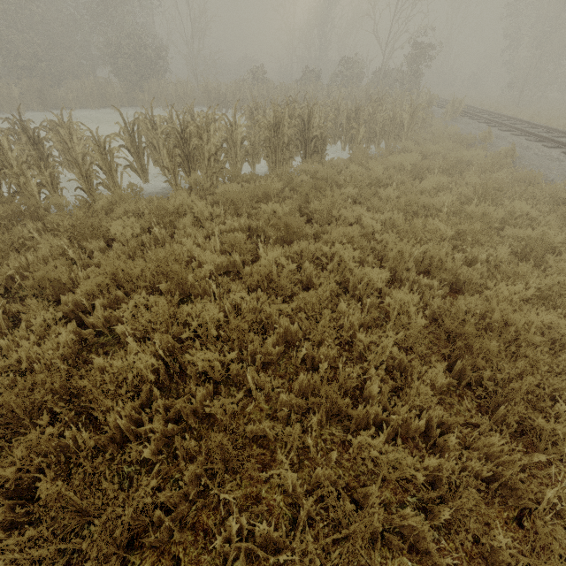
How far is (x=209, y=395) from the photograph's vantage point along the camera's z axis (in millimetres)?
2939

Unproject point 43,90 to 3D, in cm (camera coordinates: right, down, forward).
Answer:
(-1614, -1298, 1909)

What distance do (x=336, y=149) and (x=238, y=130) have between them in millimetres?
5771

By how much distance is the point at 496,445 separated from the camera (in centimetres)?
245

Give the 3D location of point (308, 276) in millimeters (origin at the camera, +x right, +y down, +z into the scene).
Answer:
(404, -106, 4531)

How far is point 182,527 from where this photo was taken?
7.34 ft

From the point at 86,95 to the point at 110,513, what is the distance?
25608 mm

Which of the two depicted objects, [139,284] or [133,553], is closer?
[133,553]

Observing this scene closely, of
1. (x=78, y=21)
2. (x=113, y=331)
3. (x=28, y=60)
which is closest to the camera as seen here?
(x=113, y=331)

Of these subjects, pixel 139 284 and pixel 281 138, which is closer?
pixel 139 284

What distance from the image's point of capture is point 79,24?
71.3 feet

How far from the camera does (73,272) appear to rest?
429cm

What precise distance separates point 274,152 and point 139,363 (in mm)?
7382

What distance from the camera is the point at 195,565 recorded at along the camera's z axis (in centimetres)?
207

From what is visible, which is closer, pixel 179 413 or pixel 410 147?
pixel 179 413

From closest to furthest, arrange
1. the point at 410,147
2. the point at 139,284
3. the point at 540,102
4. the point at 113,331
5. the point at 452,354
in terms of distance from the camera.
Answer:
1. the point at 452,354
2. the point at 113,331
3. the point at 139,284
4. the point at 410,147
5. the point at 540,102

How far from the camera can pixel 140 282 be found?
409 cm

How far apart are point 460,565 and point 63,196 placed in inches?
329

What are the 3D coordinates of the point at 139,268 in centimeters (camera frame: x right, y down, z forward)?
(-200, -20, 394)

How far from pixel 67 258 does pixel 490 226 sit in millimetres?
8611

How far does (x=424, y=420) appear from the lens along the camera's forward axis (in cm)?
252
